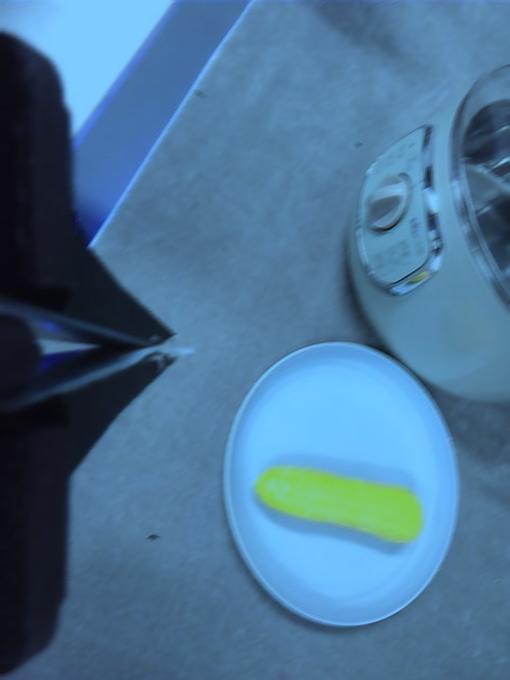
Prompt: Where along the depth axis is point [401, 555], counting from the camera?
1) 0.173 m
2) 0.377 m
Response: 2) 0.377 m

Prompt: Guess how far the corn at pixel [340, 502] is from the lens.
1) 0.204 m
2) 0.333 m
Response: 2) 0.333 m

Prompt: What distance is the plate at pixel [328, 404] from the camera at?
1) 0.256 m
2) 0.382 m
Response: 2) 0.382 m

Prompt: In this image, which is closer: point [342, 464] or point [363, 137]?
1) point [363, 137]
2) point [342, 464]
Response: 2) point [342, 464]

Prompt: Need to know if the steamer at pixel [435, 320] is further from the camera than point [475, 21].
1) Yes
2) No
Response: 2) No

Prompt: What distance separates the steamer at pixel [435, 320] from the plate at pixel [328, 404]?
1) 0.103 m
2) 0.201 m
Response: 1) 0.103 m

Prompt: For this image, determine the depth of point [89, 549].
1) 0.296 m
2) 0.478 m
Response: 1) 0.296 m

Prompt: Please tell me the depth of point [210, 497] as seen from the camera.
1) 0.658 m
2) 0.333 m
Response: 2) 0.333 m

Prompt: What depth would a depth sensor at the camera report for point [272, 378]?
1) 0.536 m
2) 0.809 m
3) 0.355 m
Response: 3) 0.355 m

